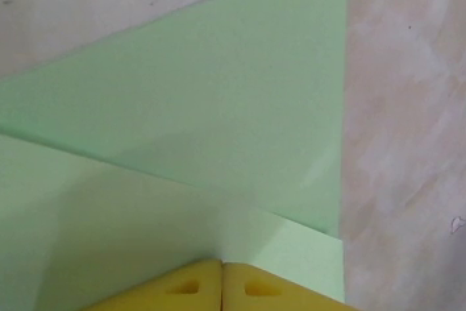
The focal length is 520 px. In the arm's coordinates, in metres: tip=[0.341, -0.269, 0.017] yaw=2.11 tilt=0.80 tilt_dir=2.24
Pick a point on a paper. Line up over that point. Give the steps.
Paper: pixel (202, 110)
Spot straight below the gripper: (214, 283)
Error right in the picture ~ -0.004 m
Error up in the picture ~ 0.035 m
Picture right, in the arm's axes = (cos(yaw), sin(yaw)) = (cos(2.11), sin(2.11)) = (-0.513, 0.858)
Picture up, in the arm's axes = (-sin(yaw), cos(yaw)) = (-0.858, -0.513)
Move = error right * picture right + error up * picture up = -0.004 * (-0.513, 0.858) + 0.035 * (-0.858, -0.513) = (-0.028, -0.021) m
New position = tip + move = (0.341, -0.269) + (-0.028, -0.021) = (0.313, -0.290) m
Length of the move = sqrt((-0.028)**2 + (-0.021)**2) = 0.035 m
Lined up before moving (within 0.02 m)? 0.035 >= 0.02, so no
